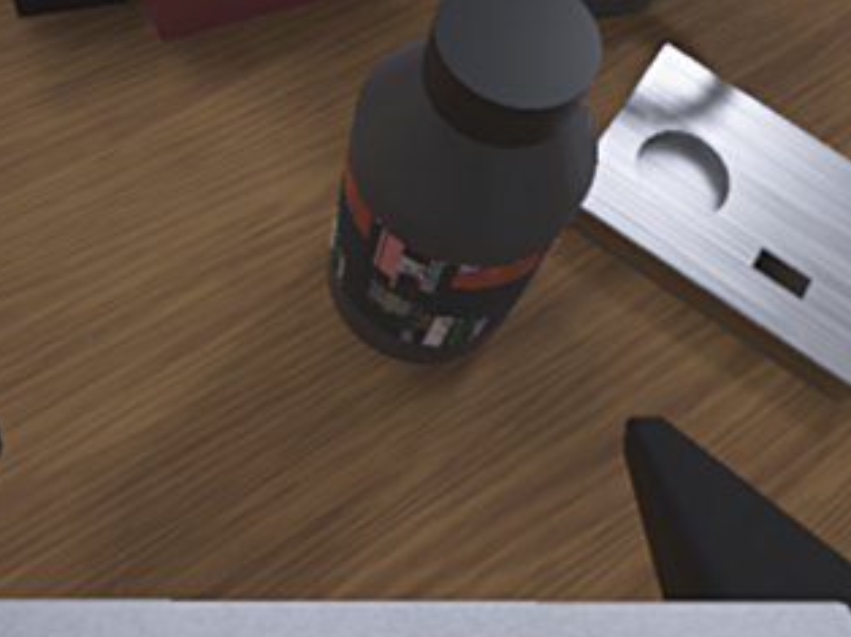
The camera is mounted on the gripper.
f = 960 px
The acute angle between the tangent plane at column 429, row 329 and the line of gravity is 0°.
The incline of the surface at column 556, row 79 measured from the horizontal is 0°.
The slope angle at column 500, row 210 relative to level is 59°.
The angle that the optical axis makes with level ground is 67°.
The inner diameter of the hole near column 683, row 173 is 3 cm.
